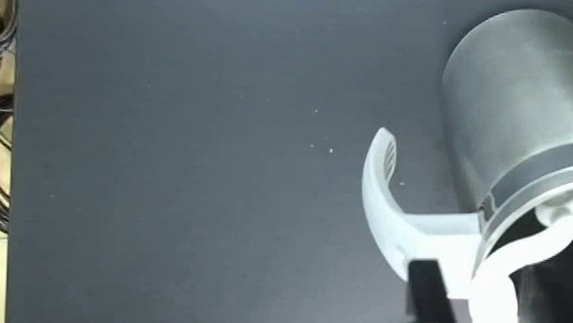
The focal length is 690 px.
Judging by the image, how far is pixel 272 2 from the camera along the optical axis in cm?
43.5

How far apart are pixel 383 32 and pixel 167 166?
0.175 meters

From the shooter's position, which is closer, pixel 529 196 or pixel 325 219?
pixel 529 196

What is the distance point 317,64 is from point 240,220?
12.8cm

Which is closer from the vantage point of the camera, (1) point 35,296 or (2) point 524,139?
(2) point 524,139

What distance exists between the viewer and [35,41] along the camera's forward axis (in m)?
0.473

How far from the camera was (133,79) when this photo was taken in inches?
18.52

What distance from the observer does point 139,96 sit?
474 mm

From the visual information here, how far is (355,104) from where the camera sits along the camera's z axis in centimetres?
44.9

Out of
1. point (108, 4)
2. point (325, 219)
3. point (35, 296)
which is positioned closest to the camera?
point (108, 4)

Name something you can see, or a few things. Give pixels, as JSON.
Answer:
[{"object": "white stirrer", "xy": [496, 318]}]

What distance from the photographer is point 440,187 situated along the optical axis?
0.458 metres

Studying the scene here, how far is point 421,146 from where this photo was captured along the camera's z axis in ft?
1.473

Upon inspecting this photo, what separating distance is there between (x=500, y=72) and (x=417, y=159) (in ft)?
0.423

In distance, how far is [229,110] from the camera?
46.7 cm

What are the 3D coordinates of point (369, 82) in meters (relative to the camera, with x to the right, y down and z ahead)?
(0.053, -0.050, 0.442)

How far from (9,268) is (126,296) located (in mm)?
91

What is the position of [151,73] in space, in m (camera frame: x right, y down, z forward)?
(-0.086, -0.055, 0.467)
